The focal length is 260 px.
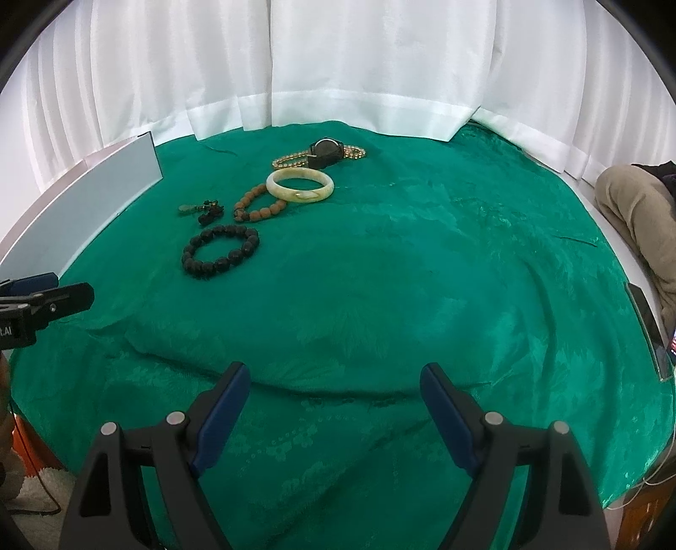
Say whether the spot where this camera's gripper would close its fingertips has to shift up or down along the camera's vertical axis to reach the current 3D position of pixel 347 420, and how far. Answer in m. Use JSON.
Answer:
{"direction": "down", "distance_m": 0.031}

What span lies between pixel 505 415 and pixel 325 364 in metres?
0.115

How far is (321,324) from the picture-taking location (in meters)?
0.163

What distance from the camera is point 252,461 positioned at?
4.20 inches

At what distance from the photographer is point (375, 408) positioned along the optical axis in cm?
12.6

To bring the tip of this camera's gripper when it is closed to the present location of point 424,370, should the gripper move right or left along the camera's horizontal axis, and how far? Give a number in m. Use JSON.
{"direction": "right", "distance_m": 0.037}

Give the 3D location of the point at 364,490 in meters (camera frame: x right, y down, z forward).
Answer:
(0.014, 0.097, 0.098)

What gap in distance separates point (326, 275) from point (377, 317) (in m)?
0.051

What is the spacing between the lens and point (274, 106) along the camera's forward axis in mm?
457

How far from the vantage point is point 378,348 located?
0.150 meters

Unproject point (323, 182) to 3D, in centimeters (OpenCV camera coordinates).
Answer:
(-1.3, -12.6, 28.8)

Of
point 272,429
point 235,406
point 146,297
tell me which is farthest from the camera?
point 146,297

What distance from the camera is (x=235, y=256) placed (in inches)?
7.70

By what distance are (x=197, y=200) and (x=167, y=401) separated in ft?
0.847

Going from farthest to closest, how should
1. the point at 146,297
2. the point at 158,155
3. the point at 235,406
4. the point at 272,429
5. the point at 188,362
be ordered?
the point at 158,155, the point at 146,297, the point at 188,362, the point at 272,429, the point at 235,406

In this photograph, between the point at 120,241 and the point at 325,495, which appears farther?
the point at 120,241

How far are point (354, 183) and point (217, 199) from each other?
16.8 cm

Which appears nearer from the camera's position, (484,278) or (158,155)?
(484,278)

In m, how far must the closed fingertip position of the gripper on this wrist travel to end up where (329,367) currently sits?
0.016

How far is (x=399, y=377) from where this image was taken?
0.448 ft

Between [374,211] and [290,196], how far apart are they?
0.087m

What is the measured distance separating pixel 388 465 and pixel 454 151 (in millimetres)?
496

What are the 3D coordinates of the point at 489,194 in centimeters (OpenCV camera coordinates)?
(20.4, -12.6, 28.1)

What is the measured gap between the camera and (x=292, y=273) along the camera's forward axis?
194 mm

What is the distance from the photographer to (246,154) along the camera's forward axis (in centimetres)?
38.6

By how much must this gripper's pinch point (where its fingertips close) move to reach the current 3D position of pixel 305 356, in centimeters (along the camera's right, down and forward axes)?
(-1.8, 0.2, 1.8)

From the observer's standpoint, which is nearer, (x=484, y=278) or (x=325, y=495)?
(x=325, y=495)
